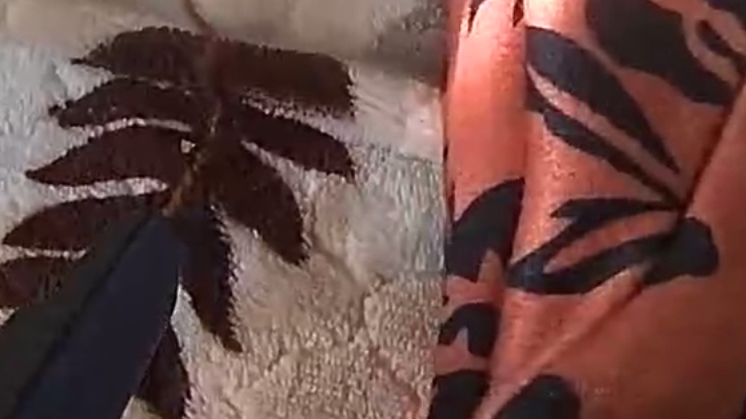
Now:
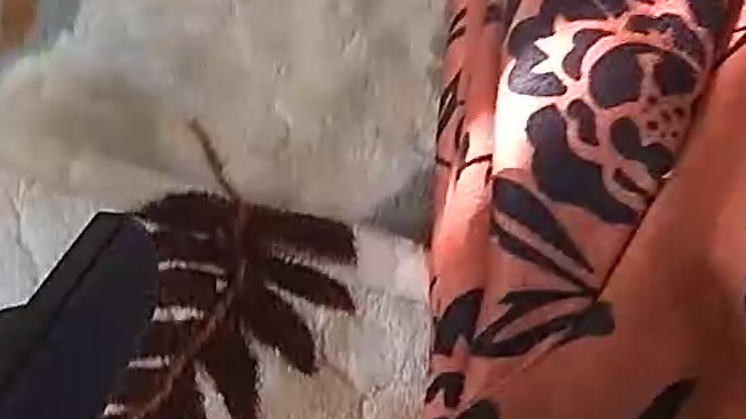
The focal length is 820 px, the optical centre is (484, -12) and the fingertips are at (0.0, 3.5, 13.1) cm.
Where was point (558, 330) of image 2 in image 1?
[636, 259]
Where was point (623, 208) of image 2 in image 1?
[713, 80]
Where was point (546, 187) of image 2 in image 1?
[608, 44]
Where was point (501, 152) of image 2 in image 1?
out of view
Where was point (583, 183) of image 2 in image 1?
[659, 41]
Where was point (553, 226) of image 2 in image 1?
[622, 103]
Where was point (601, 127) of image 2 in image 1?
out of view
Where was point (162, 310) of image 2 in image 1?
[119, 185]
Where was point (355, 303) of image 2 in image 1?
[355, 165]
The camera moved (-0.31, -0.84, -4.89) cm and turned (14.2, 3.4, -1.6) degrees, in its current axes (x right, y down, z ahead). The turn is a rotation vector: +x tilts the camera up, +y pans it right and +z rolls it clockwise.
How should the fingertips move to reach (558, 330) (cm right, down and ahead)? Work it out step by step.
Same point in image 1: (636, 259)
Lens distortion: too large to triangulate
Estimated depth ~ 12.5 cm
Right of the camera ~ 1.2 cm
Down from the camera ~ 5.6 cm
Offset = (right, down, depth) - fingertips = (1.2, 5.6, 12.5) - (0.0, 3.5, 13.1) = (1.2, 2.1, -0.6) cm
If I closed now, would that point be between the fingertips? no
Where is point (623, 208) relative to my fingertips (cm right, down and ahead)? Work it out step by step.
Same point in image 1: (713, 80)
Lens distortion: too large to triangulate
Estimated depth ~ 14.0 cm
Right of the camera ~ 2.5 cm
Down from the camera ~ 3.9 cm
Offset = (right, down, depth) - fingertips = (2.5, 3.9, 14.0) - (0.0, 3.5, 13.1) = (2.5, 0.4, 0.9) cm
If I closed now, would that point be between the fingertips? maybe
